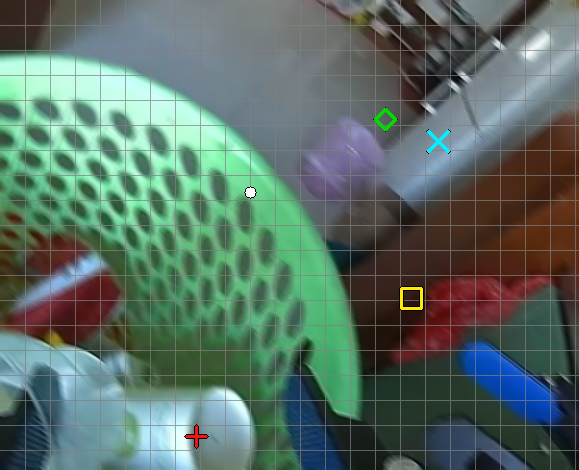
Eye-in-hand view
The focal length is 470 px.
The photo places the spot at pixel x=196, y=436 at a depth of 0.20 m.
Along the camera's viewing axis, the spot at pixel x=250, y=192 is 0.28 m out.
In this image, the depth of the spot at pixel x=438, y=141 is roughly 1.68 m.
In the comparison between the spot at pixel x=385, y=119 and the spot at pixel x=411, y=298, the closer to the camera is the spot at pixel x=411, y=298.
